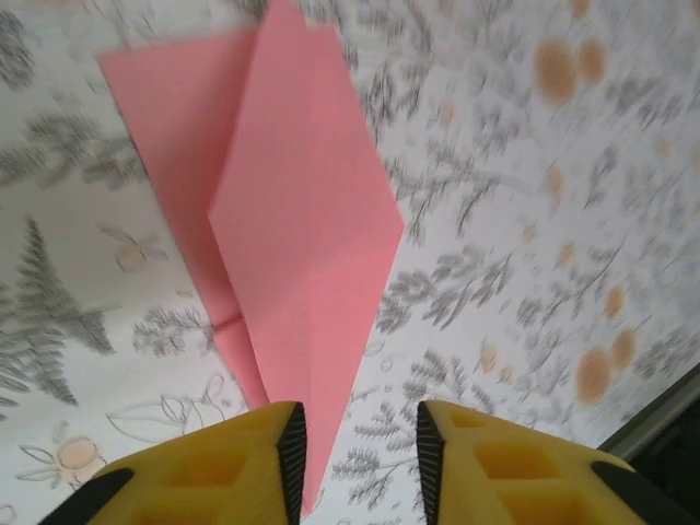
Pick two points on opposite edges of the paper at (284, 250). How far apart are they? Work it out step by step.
Physical span ≈ 9.5 cm
Opposite edges: (198, 286), (394, 205)
Span in the image = √((394 − 198)² + (286 − 205)²) = 212 px
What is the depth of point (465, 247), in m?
0.227
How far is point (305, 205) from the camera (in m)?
0.178
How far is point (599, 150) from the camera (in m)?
0.287
